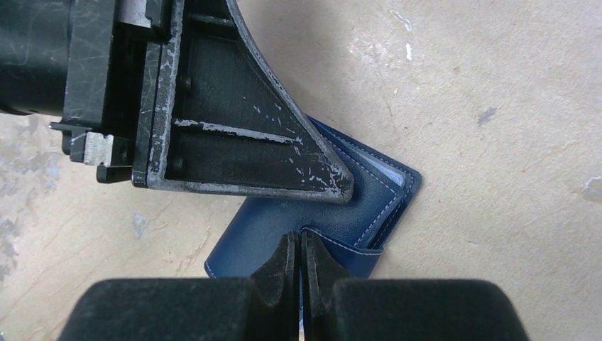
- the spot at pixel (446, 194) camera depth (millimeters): 156
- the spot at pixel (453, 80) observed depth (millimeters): 158
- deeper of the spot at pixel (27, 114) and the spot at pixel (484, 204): spot at pixel (484, 204)
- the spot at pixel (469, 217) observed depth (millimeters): 152
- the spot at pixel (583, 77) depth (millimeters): 139
